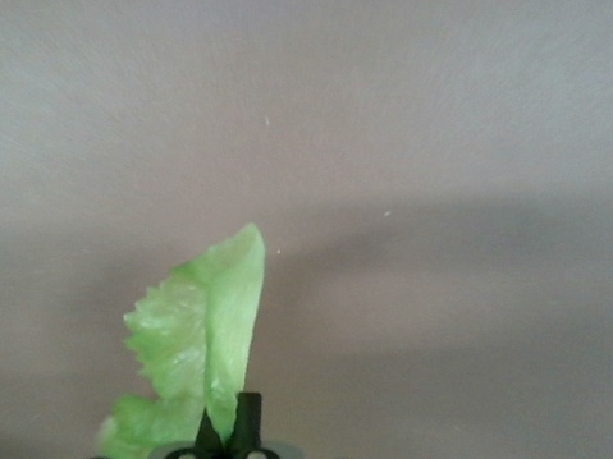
Distance of point <149, 179> from the lens, in cm? A rough figure will do. 20
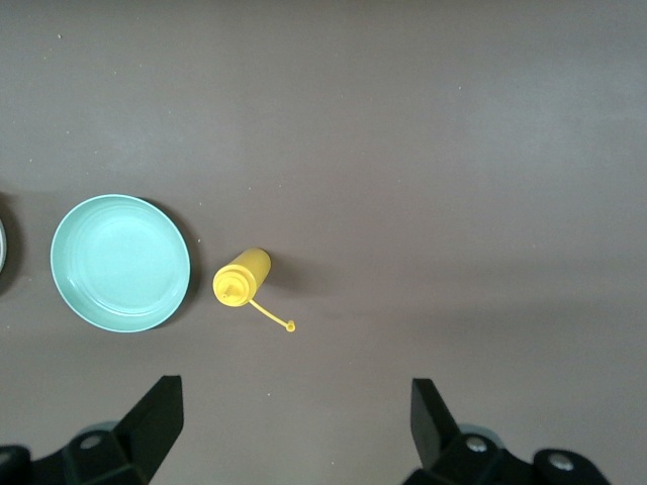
Distance of point <420, 415> from the lens, in cm? A rough figure will do. 13
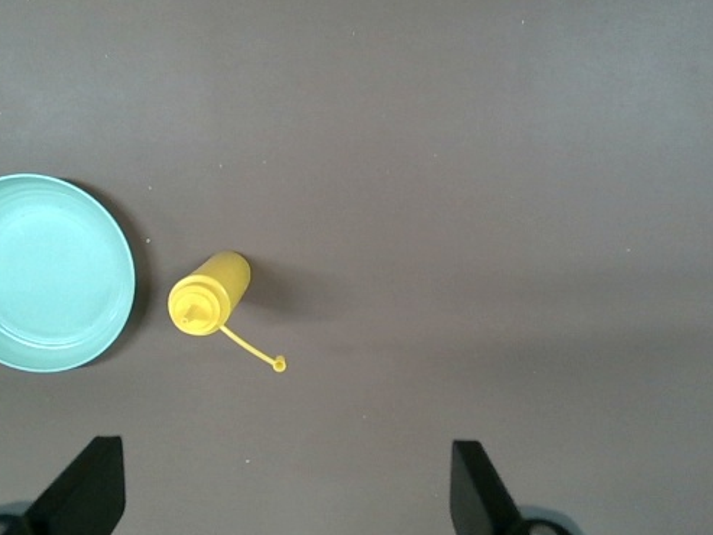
Distance of point <20, 152> from the lens, in cm? A rough figure will do. 53
